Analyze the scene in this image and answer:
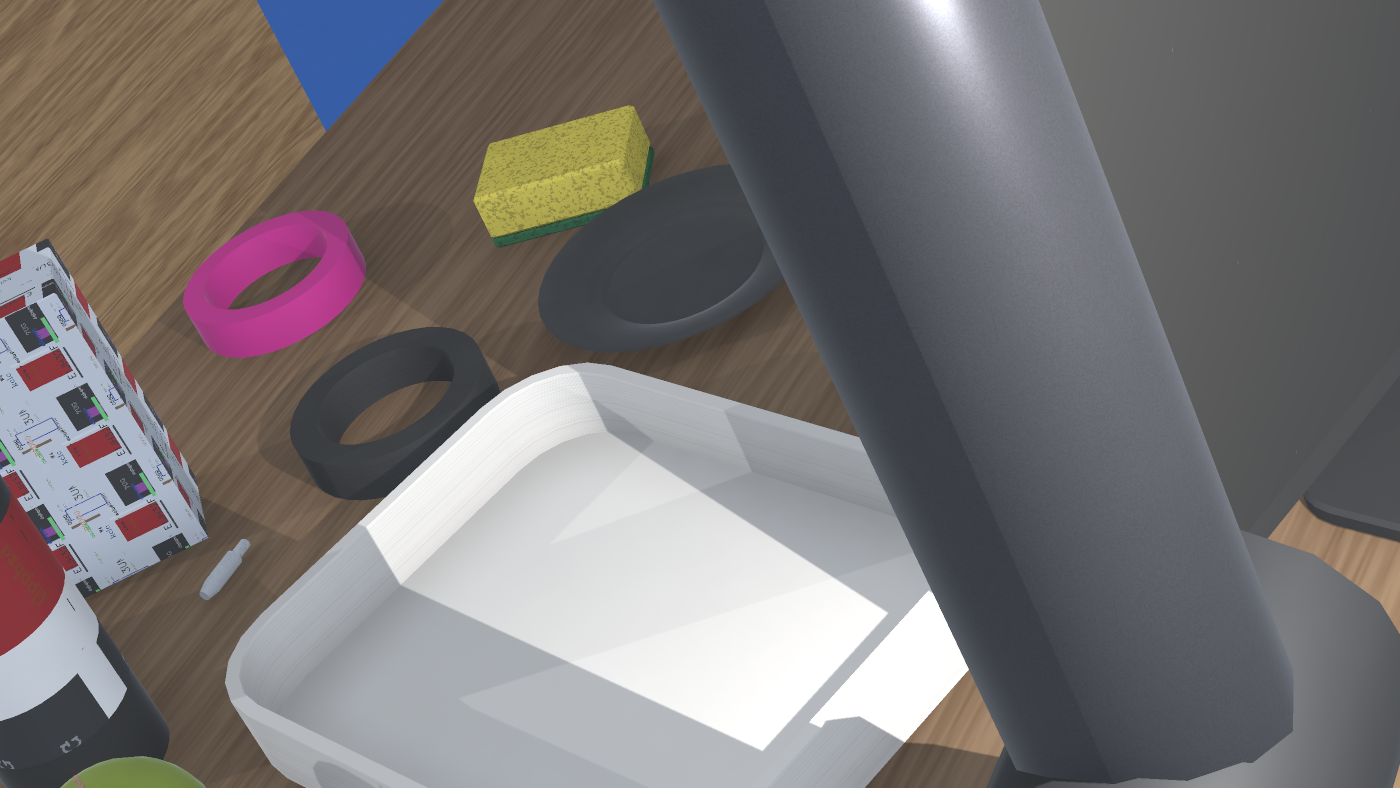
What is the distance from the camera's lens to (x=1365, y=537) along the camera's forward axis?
1075mm

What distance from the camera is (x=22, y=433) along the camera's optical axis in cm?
131.6

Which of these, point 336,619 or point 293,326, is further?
point 293,326

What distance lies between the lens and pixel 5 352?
1.292 metres

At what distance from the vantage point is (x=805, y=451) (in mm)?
1200

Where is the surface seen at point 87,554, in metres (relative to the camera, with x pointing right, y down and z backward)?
(-0.307, 0.080, -1.359)

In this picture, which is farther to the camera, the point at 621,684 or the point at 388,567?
the point at 388,567

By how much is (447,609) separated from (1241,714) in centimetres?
59.2

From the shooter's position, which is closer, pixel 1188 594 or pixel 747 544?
pixel 1188 594

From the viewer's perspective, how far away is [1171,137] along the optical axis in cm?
84.9

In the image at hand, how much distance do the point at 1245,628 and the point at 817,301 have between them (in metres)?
0.157

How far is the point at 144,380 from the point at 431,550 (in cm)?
30.9

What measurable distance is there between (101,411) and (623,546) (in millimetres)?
276

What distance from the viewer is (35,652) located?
3.873 ft

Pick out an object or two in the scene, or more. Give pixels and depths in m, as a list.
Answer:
- tray (606, 607): 1.209 m
- plug (224, 570): 1.333 m

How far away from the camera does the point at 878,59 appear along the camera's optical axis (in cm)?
59.3

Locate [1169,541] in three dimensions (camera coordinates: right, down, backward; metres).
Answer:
(0.118, 0.037, -0.683)

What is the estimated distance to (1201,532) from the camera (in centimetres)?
69.3
